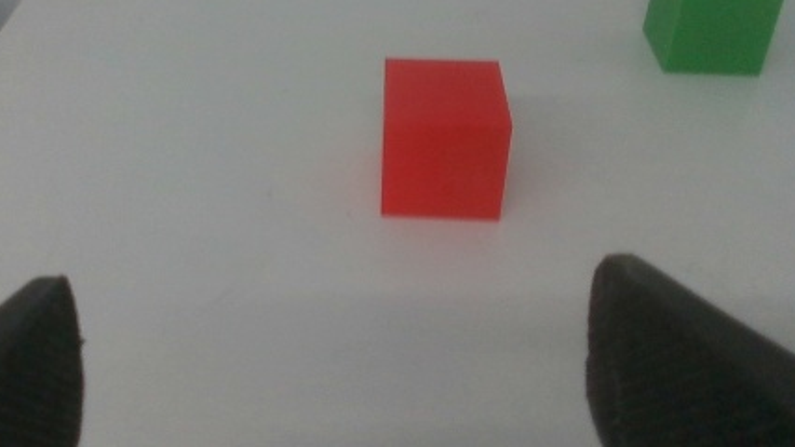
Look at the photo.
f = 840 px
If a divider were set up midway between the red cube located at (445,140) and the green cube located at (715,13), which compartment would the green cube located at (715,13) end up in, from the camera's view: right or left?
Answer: right
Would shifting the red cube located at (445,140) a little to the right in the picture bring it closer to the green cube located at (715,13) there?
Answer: yes
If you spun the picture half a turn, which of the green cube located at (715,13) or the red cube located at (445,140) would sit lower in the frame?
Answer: the green cube
